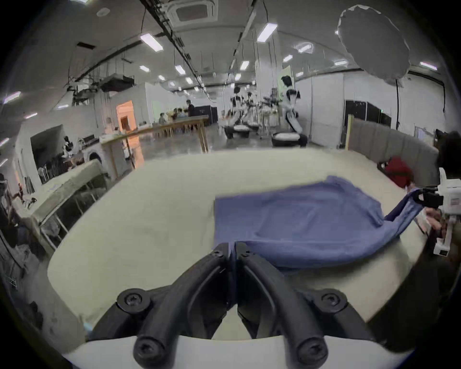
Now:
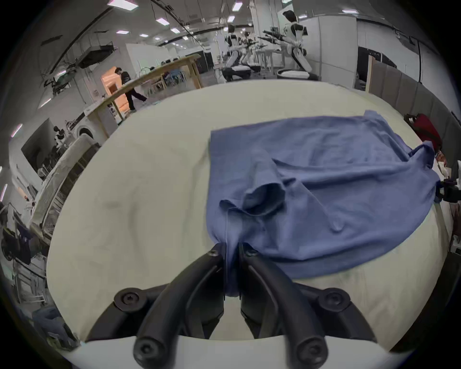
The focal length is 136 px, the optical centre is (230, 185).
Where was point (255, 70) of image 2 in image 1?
[253, 129]
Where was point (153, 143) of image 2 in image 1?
[174, 197]
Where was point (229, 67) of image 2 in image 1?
[231, 126]
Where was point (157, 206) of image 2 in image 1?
[184, 238]
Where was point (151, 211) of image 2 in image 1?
[180, 241]
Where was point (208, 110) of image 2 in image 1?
[214, 178]
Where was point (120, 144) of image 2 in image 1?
[142, 187]
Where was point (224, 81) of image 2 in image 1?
[225, 138]
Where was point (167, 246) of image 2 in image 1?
[192, 259]
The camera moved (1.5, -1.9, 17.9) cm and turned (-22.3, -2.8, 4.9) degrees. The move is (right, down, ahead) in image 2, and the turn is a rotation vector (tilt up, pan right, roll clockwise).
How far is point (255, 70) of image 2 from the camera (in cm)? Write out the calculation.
In image 1: (253, 129)
Lens distortion: too large to triangulate
Depth: about 319.1 cm
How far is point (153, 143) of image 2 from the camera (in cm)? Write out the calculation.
In image 1: (174, 197)
Lens distortion: too large to triangulate
Depth: about 33.6 cm
